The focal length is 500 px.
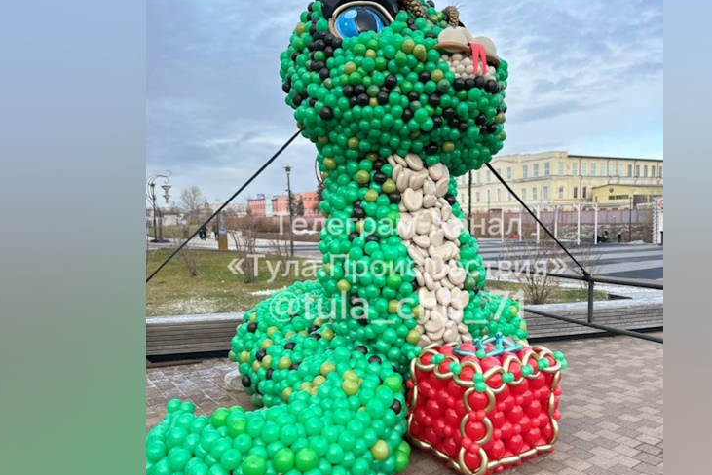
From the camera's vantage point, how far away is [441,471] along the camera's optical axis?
11.5 feet

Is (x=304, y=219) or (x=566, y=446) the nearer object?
(x=566, y=446)

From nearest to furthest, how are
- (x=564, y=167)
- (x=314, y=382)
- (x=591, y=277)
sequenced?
1. (x=314, y=382)
2. (x=591, y=277)
3. (x=564, y=167)

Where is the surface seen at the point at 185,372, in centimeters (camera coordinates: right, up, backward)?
(-196, -155, -608)

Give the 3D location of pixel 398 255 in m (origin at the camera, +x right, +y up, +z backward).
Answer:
(0.32, -0.13, -3.70)

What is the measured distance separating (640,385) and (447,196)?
3126mm

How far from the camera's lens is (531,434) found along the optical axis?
3.49 m

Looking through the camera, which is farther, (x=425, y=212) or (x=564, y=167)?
(x=564, y=167)

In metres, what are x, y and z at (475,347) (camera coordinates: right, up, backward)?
(0.85, -0.78, -3.52)

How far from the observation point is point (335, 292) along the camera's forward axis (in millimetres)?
3972

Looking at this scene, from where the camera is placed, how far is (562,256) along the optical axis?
12.8 metres

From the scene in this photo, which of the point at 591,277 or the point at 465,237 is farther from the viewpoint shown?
the point at 591,277

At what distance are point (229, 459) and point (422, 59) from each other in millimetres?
2876

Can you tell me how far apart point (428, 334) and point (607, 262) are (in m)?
16.4

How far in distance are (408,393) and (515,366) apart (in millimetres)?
825

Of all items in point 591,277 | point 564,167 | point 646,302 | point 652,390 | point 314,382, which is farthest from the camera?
point 564,167

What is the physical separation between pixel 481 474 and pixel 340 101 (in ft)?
8.96

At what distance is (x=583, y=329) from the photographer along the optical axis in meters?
7.48

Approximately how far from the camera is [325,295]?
4205 mm

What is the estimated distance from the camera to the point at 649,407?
4.54 m

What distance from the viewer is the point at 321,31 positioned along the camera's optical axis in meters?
3.81

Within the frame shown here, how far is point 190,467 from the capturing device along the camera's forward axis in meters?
2.93

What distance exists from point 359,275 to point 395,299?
319 millimetres
